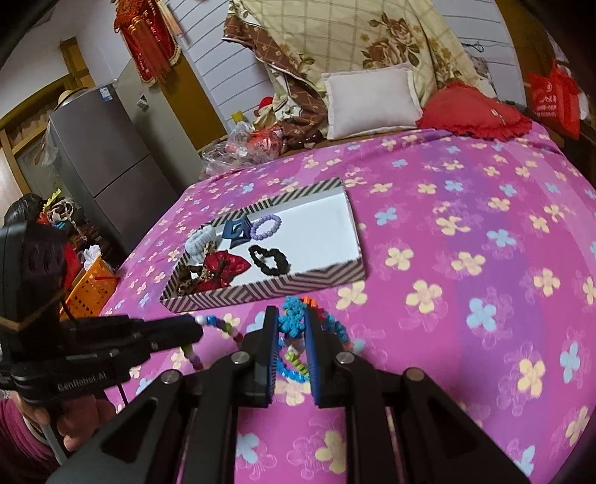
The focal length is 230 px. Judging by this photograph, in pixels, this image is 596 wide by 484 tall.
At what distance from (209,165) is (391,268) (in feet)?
3.133

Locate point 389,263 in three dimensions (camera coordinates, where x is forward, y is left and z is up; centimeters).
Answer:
(25.9, -12.5, -1.1)

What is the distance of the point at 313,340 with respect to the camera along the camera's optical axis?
9.1 centimetres

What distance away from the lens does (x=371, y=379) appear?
0.066 metres

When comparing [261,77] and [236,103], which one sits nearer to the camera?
[261,77]

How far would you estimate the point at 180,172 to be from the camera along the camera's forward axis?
1.706 meters

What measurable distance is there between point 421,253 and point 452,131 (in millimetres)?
486

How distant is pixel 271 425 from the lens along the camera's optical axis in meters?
0.172

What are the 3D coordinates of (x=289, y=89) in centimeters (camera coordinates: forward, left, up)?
(82.2, -1.1, 73.5)

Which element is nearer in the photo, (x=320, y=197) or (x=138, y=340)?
(x=138, y=340)

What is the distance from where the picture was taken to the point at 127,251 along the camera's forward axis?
124.2 cm

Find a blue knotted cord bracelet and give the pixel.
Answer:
(294, 320)

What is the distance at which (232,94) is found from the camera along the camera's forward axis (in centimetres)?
107.9

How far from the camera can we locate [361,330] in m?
0.215

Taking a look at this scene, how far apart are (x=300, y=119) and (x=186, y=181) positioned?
1.307 metres

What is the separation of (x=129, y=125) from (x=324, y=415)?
1796mm

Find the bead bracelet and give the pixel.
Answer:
(227,330)

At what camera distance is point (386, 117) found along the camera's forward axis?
0.685 metres

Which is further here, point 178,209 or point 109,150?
point 109,150
